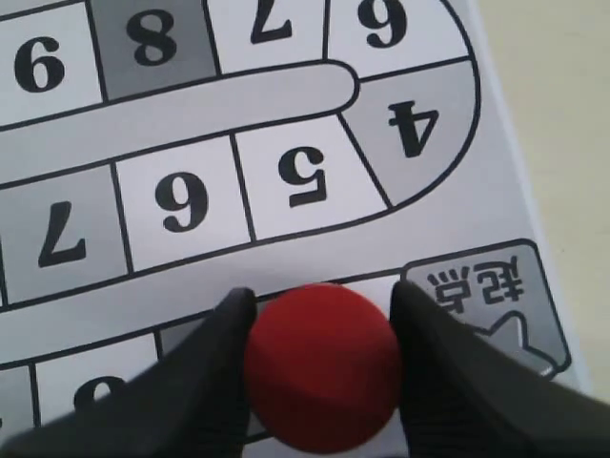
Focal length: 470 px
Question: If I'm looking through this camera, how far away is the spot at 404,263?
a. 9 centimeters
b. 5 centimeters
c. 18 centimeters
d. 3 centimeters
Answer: c

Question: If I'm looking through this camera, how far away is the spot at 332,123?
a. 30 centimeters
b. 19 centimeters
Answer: b

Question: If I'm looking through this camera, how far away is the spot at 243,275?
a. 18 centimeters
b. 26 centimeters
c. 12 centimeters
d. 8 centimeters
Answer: a

